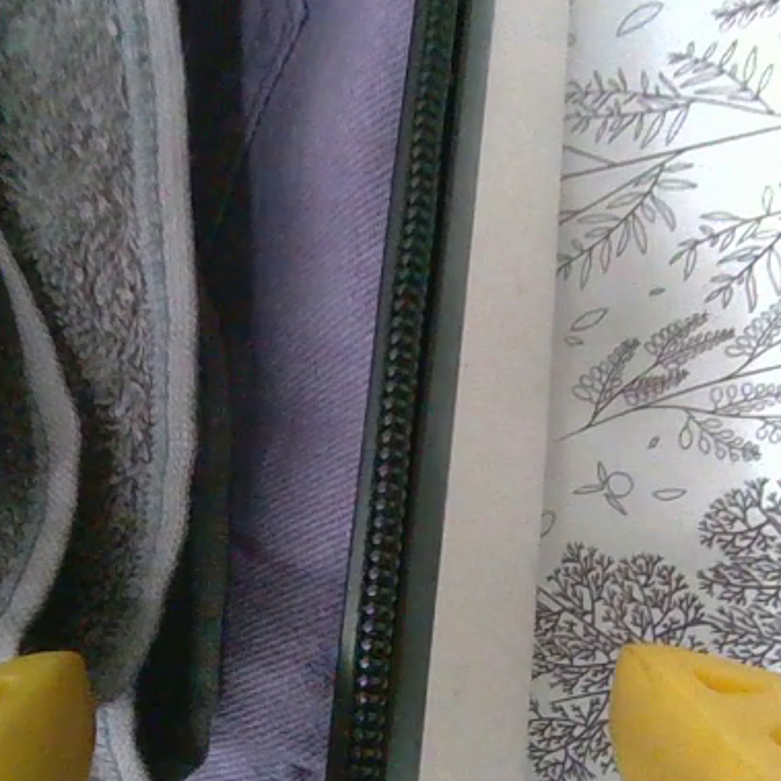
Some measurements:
Operator: TCP to the purple garment seen at column 306, row 406, side/vertical/depth components, in cm?
Robot: left 0.7 cm, then up 1.4 cm, then forward 4.6 cm
